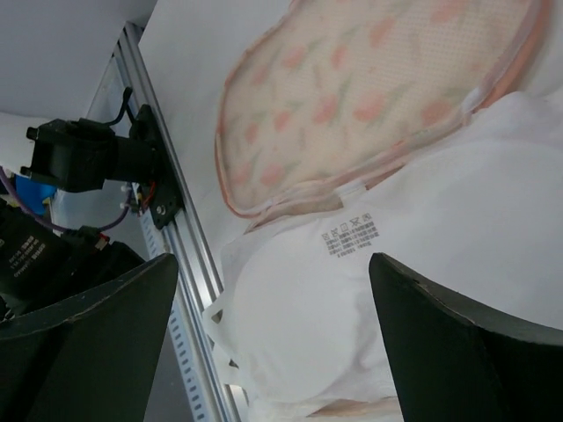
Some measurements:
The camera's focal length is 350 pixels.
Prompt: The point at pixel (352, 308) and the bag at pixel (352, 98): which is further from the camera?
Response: The bag

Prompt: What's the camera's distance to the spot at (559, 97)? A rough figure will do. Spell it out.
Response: One hundred eighty-two millimetres

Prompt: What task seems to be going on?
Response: The robot seems to be reaching to handle the soft items on the white surface.

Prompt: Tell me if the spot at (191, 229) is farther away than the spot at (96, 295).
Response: Yes

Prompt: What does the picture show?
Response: A white surface holds a pale pink item with reddish spots and a crumpled white item with a small dark printed mark, with dark gripper fingers in front and robot parts at the left.

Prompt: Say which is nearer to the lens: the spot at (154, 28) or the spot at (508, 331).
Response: The spot at (508, 331)

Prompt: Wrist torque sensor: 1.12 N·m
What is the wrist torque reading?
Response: 1.12 N·m

